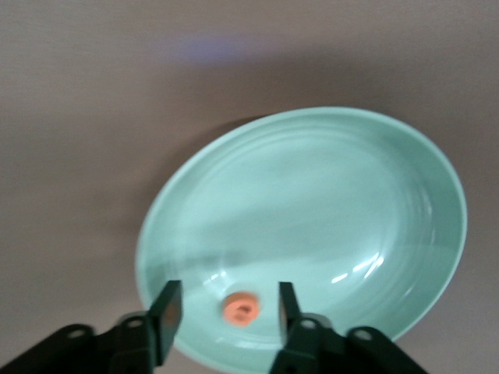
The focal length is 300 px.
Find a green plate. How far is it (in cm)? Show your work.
Position in the image: (335, 202)
Endpoints: (137, 277), (463, 193)
Size in the image = √((463 - 137)² + (277 - 193)²) = 337 px
True size ≈ 19.2 cm
Depth = focal length × true size / size in the image = 300 × 19.2 / 337 = 17.1 cm
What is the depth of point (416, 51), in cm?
15.8
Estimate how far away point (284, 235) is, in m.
0.195
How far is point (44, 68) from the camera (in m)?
0.143
